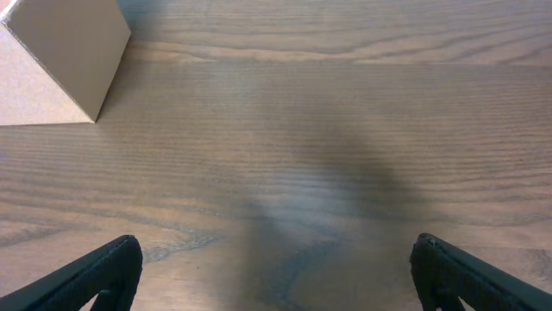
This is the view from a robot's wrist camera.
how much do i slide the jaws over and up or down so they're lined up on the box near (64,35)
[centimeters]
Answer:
Left 16.2 cm and up 6.5 cm
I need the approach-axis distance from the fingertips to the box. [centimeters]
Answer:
15.8 cm
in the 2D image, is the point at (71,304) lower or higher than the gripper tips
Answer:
Lower
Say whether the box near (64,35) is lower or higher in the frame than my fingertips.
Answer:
Higher
